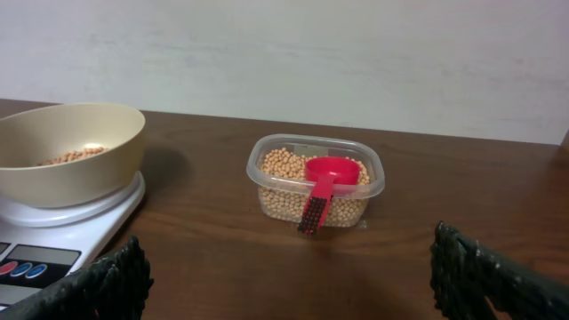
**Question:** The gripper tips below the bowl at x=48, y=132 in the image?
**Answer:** Yes.

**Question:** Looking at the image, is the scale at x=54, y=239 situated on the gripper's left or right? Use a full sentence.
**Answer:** To grasp the scale, the jaws have to slide left.

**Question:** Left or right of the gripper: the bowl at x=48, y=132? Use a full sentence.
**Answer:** In the photo, the bowl at x=48, y=132 is found to the left of the gripper.

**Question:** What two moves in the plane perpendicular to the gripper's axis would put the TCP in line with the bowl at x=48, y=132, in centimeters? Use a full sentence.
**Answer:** To line the gripper up with the bowl at x=48, y=132 in its own frame, it should move 30.2 centimeters left and 5.0 centimeters down.

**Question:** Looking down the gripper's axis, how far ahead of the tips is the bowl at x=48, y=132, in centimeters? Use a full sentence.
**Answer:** The forward offset of the bowl at x=48, y=132 from the gripper's fingertips along the gripper's pointing direction is 27.4 centimeters.

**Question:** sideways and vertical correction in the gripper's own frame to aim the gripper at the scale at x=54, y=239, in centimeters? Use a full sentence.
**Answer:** In the gripper's frame, pointing the fingers straight at the scale at x=54, y=239 calls for a shift of 22.7 centimeters left and 12.0 centimeters down.

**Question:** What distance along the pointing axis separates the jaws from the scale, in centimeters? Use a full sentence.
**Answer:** Moving straight along its axis, the tool tip reaches the level of the scale after 15.1 centimeters.

